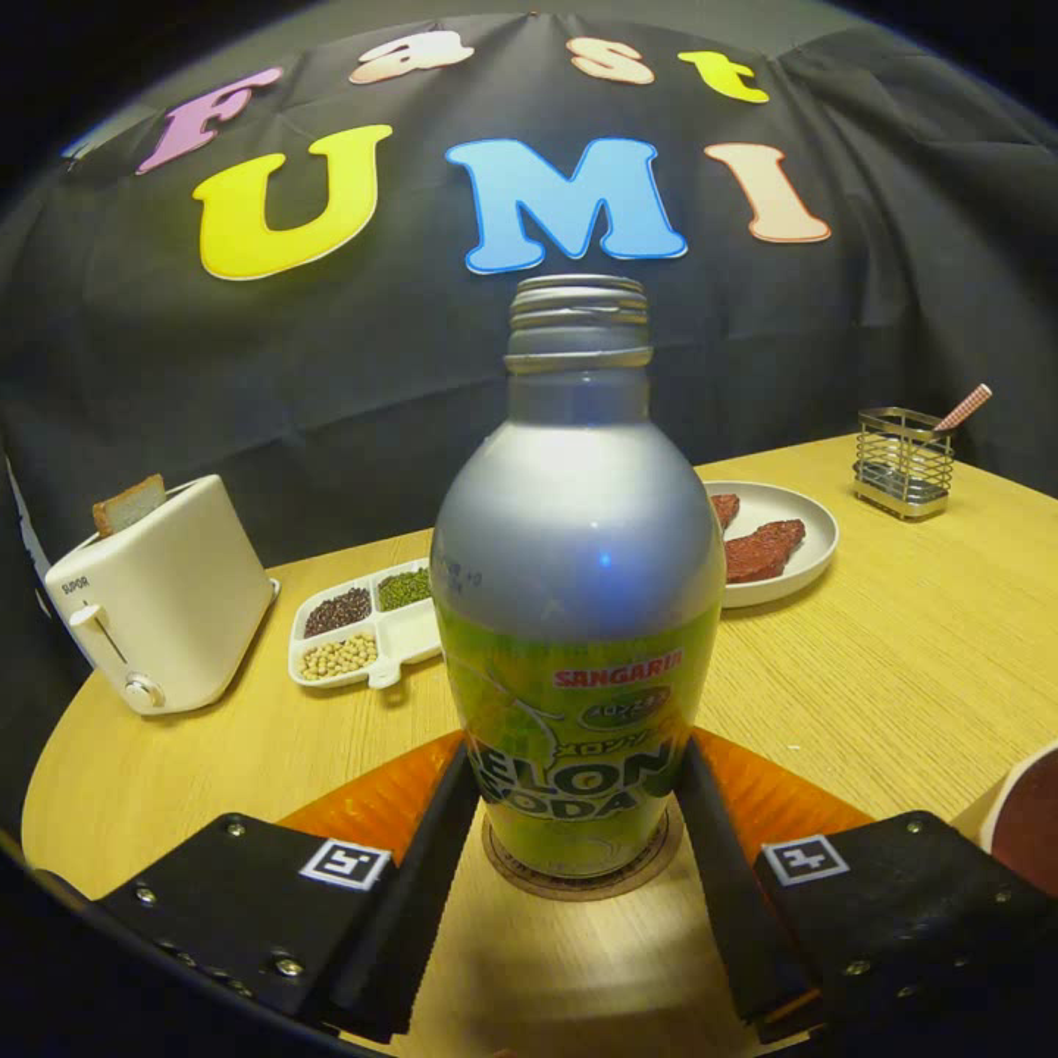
<question>How wide is the bottle where the fingers would close on it in inches? Number only.</question>
<answer>2.1</answer>
<question>The white divided tray at (404, 629) — depth in inches? Number only.</question>
<answer>11.9</answer>
<question>Work out how far the bottle at (581, 563) is from the coaster at (573, 891). (in inches) Number only.</question>
<answer>5.8</answer>
